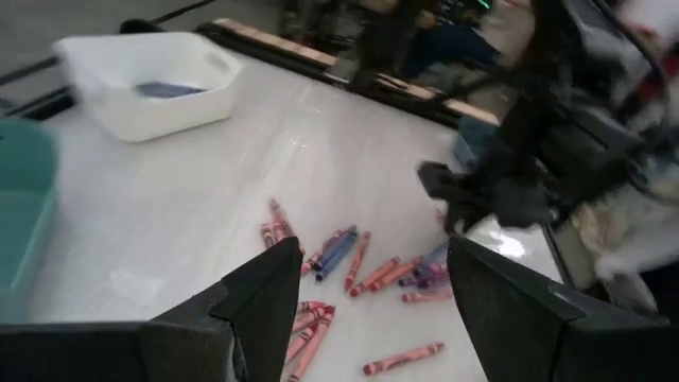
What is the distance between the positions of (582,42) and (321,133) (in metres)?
0.402

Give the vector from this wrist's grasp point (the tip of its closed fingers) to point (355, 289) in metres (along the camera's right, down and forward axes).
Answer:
(0.004, 0.083, 0.261)

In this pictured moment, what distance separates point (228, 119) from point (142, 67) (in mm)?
151

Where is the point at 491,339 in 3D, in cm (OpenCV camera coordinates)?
(3.5, 3.4, 8.0)

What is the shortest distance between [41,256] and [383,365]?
1.028ft

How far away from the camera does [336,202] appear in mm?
485

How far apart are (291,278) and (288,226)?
32.6 cm

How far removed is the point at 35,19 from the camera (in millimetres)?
2316

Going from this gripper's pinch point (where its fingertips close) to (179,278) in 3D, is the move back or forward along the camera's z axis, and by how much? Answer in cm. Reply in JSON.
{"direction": "forward", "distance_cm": 21.8}

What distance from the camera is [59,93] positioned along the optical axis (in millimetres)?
467

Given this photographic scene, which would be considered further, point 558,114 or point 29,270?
point 558,114

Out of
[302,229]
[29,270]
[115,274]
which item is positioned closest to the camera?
[29,270]

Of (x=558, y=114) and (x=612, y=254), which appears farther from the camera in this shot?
(x=612, y=254)

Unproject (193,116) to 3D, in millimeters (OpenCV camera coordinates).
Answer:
(-216, -114, 497)

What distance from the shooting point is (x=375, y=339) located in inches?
13.45

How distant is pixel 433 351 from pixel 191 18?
138.43 inches

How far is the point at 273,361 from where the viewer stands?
0.260 feet

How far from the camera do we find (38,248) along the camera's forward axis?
275 mm

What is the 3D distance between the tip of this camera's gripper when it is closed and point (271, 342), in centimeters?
4.4

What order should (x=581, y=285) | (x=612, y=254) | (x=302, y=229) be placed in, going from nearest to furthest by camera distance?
(x=302, y=229)
(x=581, y=285)
(x=612, y=254)

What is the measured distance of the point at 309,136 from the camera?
0.601 meters

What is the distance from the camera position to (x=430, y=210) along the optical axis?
1.770ft

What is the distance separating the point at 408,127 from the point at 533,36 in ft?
1.319

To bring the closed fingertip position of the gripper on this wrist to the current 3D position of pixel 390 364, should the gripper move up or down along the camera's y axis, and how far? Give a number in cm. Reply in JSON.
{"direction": "down", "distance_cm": 13.8}

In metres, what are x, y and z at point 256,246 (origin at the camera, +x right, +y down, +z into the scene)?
(-0.096, 0.058, 0.384)

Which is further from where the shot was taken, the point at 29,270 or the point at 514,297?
the point at 29,270

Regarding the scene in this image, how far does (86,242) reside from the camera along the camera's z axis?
0.326 metres
